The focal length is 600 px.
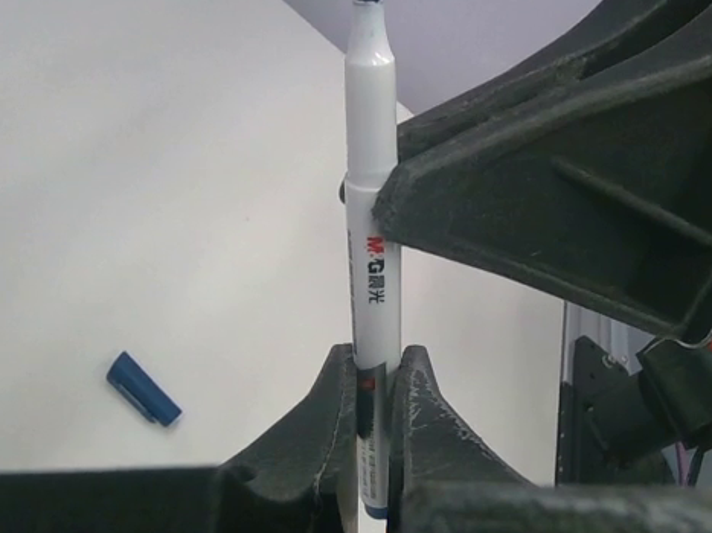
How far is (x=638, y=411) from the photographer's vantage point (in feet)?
1.480

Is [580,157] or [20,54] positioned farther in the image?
[20,54]

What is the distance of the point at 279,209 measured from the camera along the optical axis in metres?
0.440

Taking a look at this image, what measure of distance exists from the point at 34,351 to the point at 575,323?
484 millimetres

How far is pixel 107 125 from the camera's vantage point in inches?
15.39

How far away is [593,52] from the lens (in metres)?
0.119

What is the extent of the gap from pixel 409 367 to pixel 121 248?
259mm

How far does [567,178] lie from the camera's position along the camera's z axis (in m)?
0.112

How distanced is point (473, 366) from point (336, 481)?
1.325 feet

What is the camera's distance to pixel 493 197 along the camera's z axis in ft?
0.352

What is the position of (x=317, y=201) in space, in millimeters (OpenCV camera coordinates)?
(-29, -51, 471)

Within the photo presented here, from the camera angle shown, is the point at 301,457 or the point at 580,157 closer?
the point at 301,457

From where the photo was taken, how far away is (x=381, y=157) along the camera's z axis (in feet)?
0.339

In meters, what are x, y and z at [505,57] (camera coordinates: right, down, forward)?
(0.161, -0.226, 0.624)

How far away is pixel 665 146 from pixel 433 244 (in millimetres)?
57

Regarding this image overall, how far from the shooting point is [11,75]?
370mm

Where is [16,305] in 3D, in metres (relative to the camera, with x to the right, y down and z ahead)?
(-0.160, 0.018, 0.295)

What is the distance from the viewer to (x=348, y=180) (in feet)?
0.350

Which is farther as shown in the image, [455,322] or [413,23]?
[413,23]

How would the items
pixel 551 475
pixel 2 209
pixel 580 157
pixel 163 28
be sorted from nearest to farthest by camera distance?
pixel 580 157 < pixel 2 209 < pixel 551 475 < pixel 163 28

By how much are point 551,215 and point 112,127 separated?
34.6 cm

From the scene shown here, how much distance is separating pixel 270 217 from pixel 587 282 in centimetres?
32.4

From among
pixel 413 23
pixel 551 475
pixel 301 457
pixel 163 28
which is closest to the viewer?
pixel 301 457
